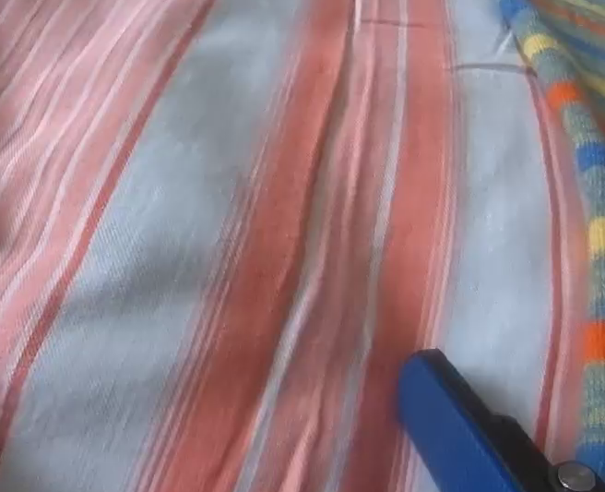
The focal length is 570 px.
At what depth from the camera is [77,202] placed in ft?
0.370

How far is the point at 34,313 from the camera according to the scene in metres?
0.097

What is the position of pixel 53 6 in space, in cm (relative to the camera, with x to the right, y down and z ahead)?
(-7.3, -7.3, 14.9)

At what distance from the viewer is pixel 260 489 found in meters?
0.092

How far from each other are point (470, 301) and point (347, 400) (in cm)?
3.7

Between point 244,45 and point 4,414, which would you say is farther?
point 244,45

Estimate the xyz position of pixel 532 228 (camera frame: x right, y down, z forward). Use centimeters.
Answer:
(5.9, -0.3, 13.5)

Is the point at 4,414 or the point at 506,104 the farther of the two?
the point at 506,104

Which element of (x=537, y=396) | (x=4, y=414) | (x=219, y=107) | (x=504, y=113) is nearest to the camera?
(x=4, y=414)

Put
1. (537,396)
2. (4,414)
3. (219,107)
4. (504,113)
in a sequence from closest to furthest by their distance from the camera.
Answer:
(4,414), (537,396), (219,107), (504,113)

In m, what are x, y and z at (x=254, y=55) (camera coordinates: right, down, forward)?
(-0.012, -0.053, 0.152)

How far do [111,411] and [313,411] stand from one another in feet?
0.117

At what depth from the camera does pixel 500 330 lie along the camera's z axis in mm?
118

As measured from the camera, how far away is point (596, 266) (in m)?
0.124

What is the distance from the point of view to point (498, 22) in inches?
7.65

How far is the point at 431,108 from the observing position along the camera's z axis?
154 mm

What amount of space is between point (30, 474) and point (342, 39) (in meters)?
0.144

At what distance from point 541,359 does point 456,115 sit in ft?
0.237

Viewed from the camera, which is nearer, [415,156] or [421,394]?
[421,394]

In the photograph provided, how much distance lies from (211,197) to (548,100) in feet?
0.382

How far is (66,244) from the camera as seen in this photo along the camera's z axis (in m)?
0.107

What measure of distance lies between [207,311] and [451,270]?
0.054 meters

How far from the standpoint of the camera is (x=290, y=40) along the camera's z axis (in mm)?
160
